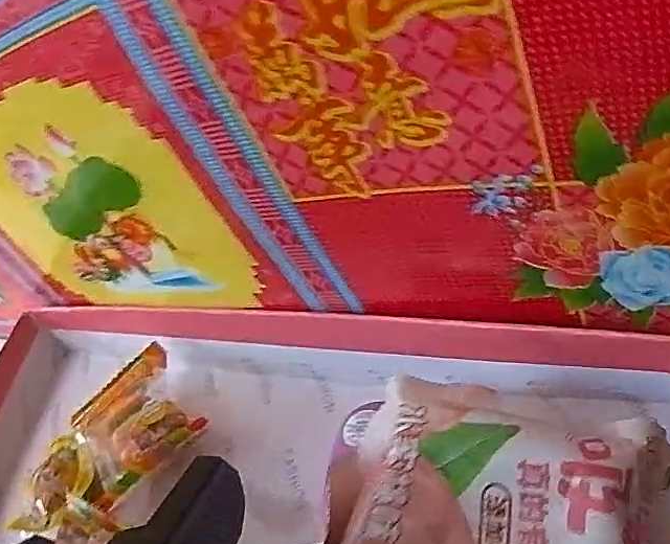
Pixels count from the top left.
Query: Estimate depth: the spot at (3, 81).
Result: 15.5 centimetres
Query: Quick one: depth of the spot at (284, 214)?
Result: 16.6 centimetres
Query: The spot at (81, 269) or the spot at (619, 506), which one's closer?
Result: The spot at (619, 506)
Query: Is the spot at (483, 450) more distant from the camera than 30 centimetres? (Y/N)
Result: N
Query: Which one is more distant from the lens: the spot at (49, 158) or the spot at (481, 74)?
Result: The spot at (49, 158)
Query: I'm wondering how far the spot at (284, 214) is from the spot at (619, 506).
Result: 10.7 centimetres
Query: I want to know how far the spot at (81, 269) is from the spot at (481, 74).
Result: 17.5 centimetres
